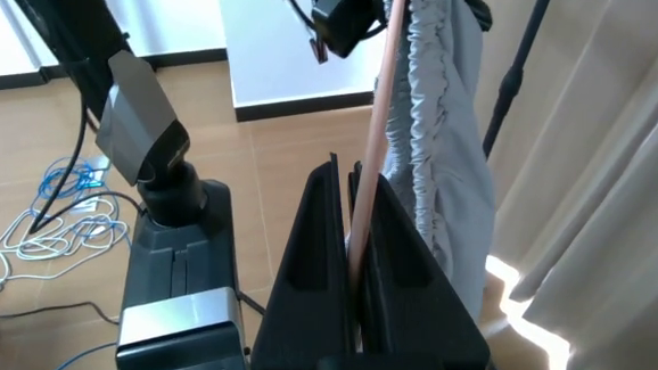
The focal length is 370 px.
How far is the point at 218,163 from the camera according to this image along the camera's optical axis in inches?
77.54

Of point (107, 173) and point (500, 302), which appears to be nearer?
point (500, 302)

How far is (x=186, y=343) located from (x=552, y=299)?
0.957 metres

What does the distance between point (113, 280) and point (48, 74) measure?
1957 mm

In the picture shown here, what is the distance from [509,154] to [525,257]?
1.027ft

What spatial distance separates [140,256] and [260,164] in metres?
1.462

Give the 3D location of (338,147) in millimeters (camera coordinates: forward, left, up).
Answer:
(2007, -52, 203)

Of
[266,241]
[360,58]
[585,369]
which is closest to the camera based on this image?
[585,369]

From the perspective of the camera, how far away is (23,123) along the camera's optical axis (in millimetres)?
2172

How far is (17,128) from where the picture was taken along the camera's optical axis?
7.031 feet

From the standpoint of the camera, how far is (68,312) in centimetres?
128.1

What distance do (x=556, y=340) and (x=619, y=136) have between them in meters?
0.638

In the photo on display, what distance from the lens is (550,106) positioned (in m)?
0.833

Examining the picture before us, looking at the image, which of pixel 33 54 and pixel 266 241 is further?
pixel 33 54

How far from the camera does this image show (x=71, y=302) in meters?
1.310

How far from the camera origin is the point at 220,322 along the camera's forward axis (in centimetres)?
44.1

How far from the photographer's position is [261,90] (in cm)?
222.0

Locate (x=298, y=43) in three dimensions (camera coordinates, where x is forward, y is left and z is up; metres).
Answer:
(2.054, 0.168, 0.783)

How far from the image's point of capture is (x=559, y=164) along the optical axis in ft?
2.795

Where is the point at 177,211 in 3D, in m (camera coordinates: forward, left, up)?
(0.528, 0.220, -0.038)

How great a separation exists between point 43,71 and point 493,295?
2.981m

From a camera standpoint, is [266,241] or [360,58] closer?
[266,241]

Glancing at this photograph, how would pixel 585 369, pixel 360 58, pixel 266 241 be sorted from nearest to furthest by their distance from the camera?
pixel 585 369, pixel 266 241, pixel 360 58
